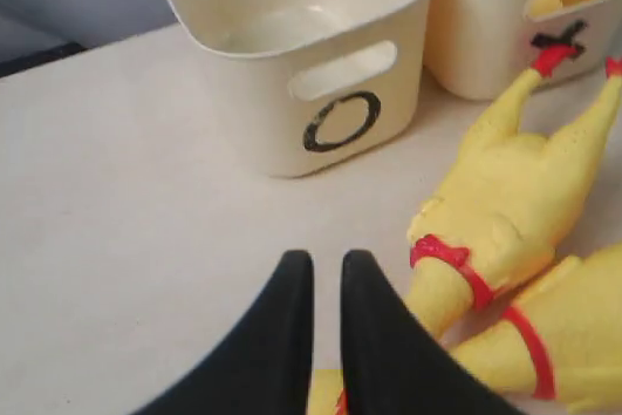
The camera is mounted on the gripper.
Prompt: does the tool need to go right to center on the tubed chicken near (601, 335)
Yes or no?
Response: Yes

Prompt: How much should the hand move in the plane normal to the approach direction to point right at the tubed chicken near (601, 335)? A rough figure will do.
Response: Shift 5 in right and 5 in down.

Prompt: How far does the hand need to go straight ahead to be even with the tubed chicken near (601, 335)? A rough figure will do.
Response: Around 6 in forward.

